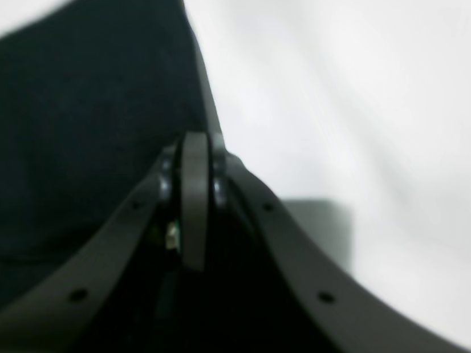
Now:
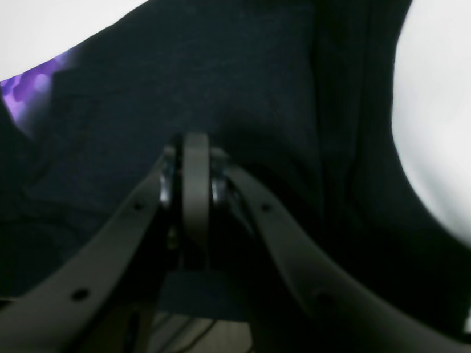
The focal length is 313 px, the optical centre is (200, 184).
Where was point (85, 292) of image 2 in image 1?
on the gripper
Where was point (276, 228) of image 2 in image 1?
on the gripper
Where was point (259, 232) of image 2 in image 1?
on the gripper
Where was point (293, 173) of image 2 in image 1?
out of view
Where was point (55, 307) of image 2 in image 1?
on the gripper
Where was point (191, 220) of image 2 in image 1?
on the gripper
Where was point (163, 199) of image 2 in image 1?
on the gripper
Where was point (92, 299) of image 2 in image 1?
on the gripper
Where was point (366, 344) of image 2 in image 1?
on the gripper
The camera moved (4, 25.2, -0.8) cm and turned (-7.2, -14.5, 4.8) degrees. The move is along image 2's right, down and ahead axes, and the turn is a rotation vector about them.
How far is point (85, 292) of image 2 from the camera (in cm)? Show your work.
Match in image 1: it moves with the camera, so can't triangulate
Estimated depth ≈ 6.0 cm
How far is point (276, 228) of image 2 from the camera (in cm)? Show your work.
Match in image 1: it moves with the camera, so can't triangulate
Estimated depth ≈ 7.5 cm
